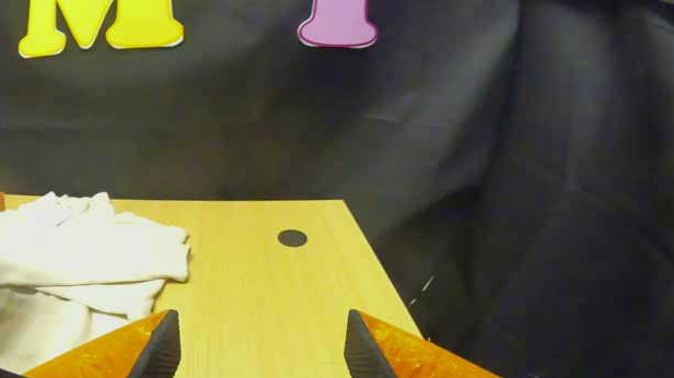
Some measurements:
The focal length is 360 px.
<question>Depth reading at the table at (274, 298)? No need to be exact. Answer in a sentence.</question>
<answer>The table at (274, 298) sits about 486 millimeters away.</answer>
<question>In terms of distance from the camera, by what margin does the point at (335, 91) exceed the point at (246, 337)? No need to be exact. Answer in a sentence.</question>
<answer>The gap is 273 millimeters.</answer>
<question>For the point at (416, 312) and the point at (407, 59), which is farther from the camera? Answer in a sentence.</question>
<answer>I'd go with the point at (416, 312).</answer>
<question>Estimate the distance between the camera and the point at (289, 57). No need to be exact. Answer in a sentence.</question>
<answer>Its depth is about 619 millimeters.</answer>
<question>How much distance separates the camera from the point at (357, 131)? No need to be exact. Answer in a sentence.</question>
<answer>I'd say 743 millimeters.</answer>
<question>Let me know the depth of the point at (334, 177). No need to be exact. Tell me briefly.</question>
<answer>Around 784 millimeters.</answer>
